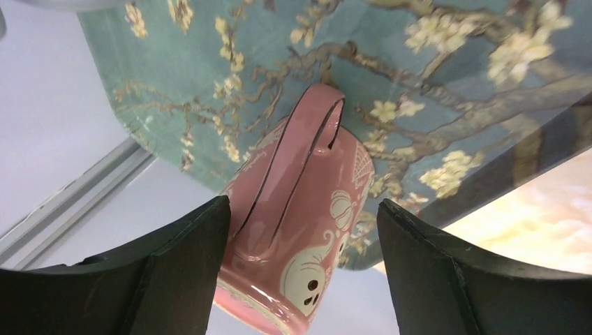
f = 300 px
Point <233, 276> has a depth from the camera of 130 millimeters.
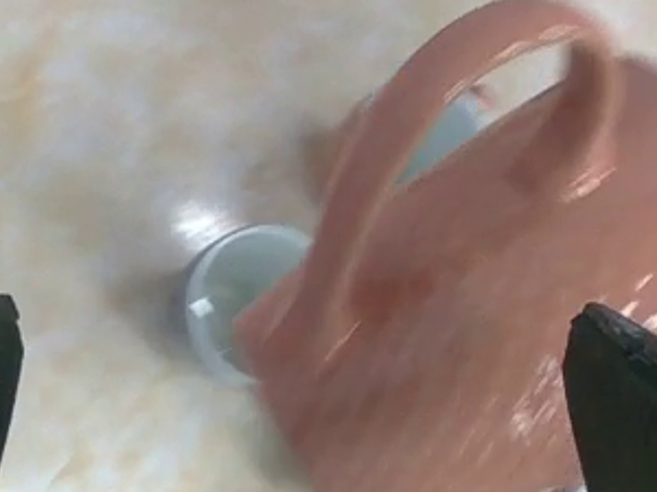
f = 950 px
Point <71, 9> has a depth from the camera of 471 millimeters.
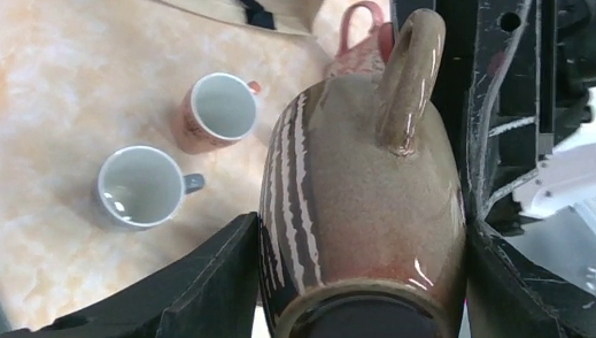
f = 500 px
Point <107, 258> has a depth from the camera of 482 millimeters.
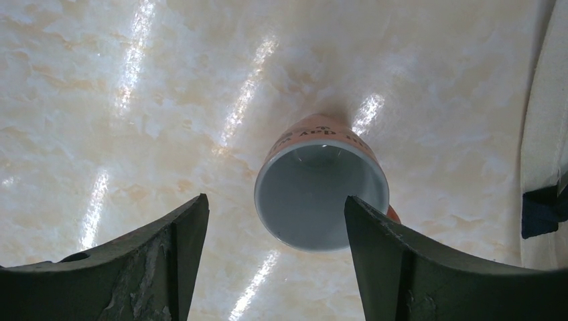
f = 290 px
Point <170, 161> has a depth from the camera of 248 millimeters.
